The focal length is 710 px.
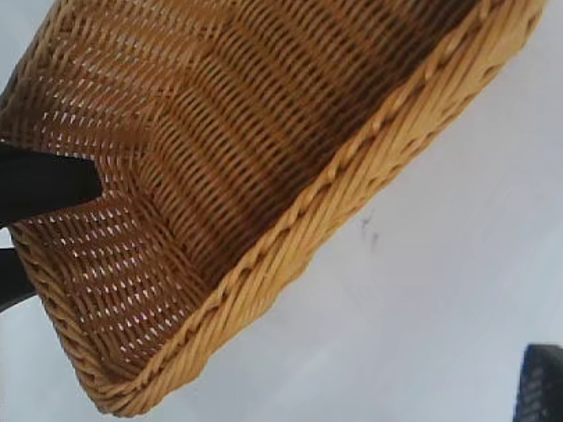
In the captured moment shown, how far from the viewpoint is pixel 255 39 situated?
1.225 feet

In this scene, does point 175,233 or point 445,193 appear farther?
point 175,233

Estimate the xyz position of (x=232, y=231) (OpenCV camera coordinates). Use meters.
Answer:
(-0.026, 0.011, 0.377)

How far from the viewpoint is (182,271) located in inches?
15.12

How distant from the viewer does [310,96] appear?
1.150 feet

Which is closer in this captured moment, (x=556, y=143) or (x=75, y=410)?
(x=556, y=143)

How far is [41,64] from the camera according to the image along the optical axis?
35.1 cm

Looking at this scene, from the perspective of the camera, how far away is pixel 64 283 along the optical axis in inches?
13.33

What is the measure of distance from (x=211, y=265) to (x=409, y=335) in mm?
118

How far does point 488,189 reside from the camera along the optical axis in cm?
29.9

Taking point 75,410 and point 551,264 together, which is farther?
point 75,410

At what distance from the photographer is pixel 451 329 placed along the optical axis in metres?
0.307

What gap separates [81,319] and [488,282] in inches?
7.21

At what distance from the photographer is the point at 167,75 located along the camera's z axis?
15.50 inches

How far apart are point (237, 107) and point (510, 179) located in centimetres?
15.0

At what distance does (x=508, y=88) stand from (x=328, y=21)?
96 millimetres

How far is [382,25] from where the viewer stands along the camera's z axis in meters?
0.329

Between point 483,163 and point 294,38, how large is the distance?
0.387 ft

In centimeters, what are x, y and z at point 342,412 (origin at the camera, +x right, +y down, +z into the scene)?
(2.8, 9.4, 33.4)

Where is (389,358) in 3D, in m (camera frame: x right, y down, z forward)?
(0.048, 0.066, 0.319)

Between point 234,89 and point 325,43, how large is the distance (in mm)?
60
